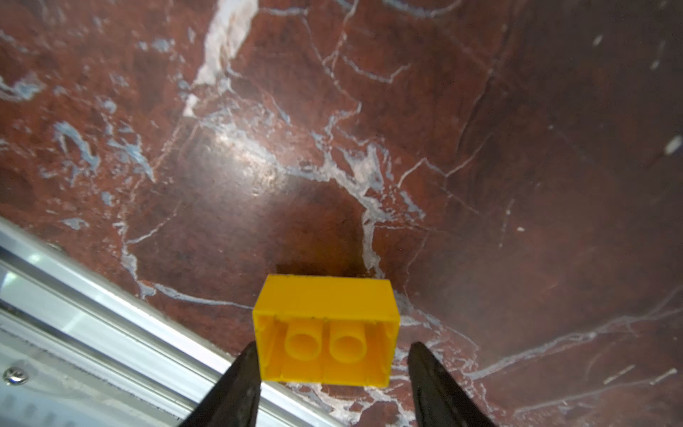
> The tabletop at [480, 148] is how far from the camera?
7.9 cm
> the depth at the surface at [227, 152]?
8.2 cm
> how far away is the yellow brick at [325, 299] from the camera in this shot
8.8 cm
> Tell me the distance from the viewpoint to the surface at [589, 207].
8.5 cm
